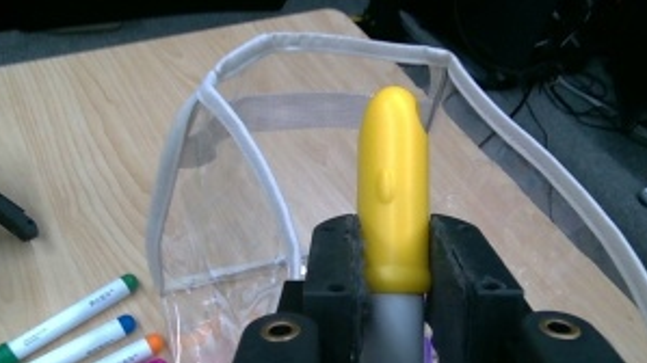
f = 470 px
### With image rows numbered from the top starting at zero, is the row number of the green marker at (11, 351) smaller than that of the yellow marker at (394, 212)?
no

### If depth keying removed only the more distant of the green marker at (11, 351) and the yellow marker at (394, 212), would the yellow marker at (394, 212) disappear from the picture?
no

### Relative to the green marker at (11, 351), does the yellow marker at (394, 212) belong to the background or the foreground of the shot?
the foreground

### If the image is rotated 180 degrees, which side of the yellow marker at (394, 212) does the green marker at (11, 351) end up on: right or left?
right

### Would a gripper entering from the left border of the photo reach the green marker at (11, 351) sooner than one entering from the right border?
yes

